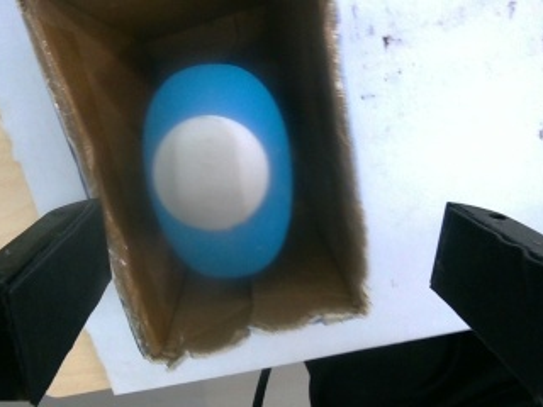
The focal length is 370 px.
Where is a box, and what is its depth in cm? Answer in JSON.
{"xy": [112, 46], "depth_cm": 19.0}
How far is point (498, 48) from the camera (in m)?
0.27
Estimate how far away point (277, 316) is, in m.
0.15
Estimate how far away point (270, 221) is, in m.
0.13
